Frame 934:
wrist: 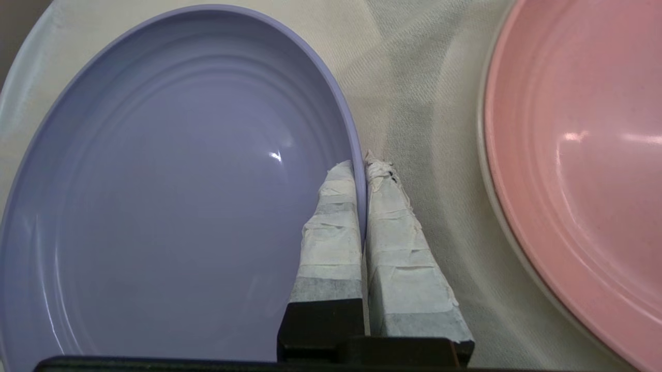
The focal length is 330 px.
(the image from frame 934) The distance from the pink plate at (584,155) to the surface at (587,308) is 2 inches.
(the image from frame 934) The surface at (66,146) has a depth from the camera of 7 inches.
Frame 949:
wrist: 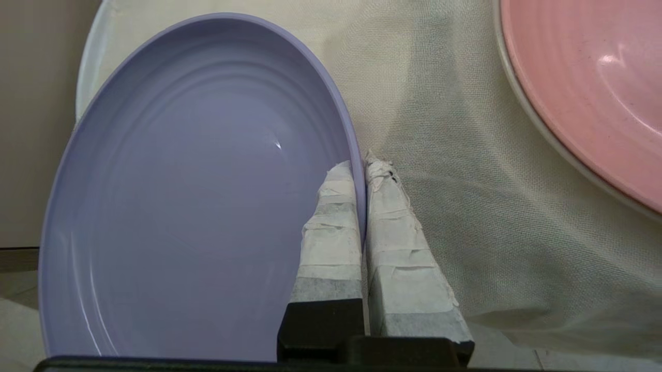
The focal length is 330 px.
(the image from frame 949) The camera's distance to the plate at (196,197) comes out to 7 inches.
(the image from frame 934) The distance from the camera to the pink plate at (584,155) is 5 inches.
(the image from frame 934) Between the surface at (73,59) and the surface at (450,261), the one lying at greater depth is the surface at (73,59).
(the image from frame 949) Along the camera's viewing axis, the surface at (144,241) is 8 inches out.
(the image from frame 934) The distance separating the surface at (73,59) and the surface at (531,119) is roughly 11 inches.
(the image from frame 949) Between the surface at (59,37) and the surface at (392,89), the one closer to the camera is the surface at (392,89).
